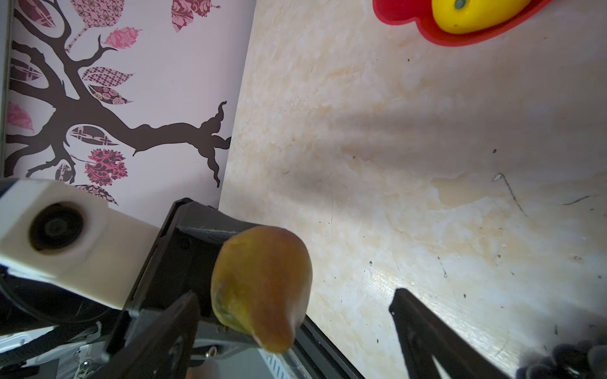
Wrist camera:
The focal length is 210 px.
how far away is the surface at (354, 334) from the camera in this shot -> 0.270 metres
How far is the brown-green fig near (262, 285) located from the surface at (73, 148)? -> 0.648 metres
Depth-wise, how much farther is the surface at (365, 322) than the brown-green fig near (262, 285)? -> 0.161 metres
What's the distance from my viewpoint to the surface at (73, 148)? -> 0.471 metres
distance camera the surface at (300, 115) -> 0.382 metres
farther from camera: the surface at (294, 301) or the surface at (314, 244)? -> The surface at (314, 244)
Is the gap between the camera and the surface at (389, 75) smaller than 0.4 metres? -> Yes
